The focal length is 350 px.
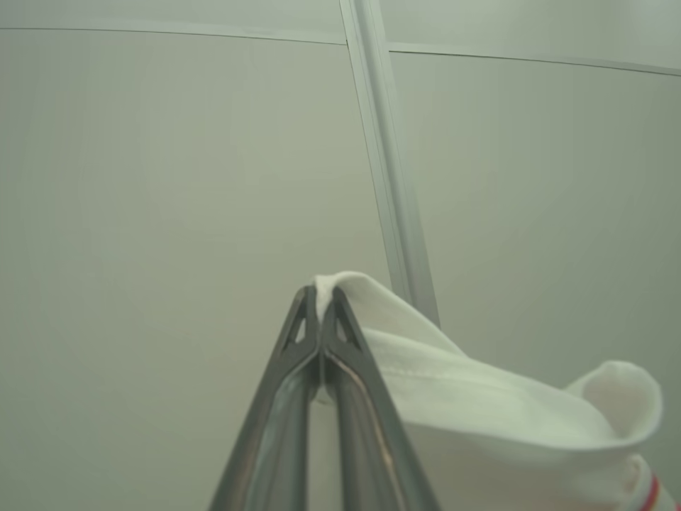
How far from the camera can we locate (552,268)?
52.1cm

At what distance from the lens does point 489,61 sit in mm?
543

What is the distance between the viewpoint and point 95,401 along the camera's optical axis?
326 mm

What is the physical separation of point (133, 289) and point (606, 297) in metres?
0.665

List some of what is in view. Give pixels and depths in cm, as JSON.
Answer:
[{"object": "pale wall", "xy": [87, 213], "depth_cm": 35.0}]

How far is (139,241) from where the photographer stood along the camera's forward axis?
0.359 meters

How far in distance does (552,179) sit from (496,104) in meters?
0.145

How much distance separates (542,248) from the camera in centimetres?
52.0

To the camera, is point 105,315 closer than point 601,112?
Yes

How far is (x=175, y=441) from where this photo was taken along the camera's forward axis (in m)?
0.343

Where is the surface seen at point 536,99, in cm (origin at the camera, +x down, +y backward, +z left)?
(-24.6, -55.6, -31.0)

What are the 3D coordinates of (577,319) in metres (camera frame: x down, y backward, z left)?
(0.097, -0.521, -0.359)

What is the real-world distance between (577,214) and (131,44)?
2.152 ft

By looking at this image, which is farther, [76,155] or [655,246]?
[655,246]

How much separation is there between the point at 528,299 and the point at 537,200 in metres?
0.152

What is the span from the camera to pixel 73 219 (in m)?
0.345

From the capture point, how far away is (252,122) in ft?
1.356
